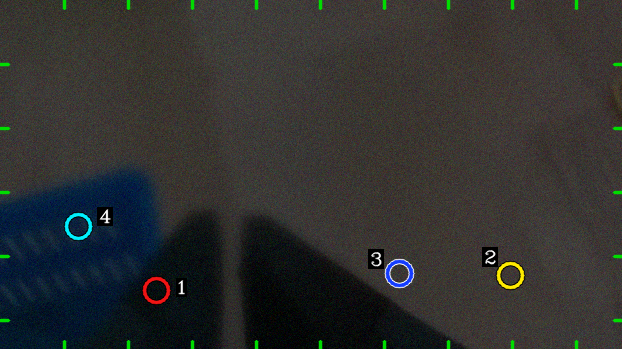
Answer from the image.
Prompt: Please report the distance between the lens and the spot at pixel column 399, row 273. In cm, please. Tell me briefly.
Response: About 25.2 cm from the camera.

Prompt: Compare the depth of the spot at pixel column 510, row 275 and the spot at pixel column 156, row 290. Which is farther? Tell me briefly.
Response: I think the spot at pixel column 510, row 275.

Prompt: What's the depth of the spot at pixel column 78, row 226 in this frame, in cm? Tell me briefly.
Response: About 22.5 cm from the camera.

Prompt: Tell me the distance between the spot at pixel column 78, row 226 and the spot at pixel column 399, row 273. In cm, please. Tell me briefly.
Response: Close to 11.1 cm.

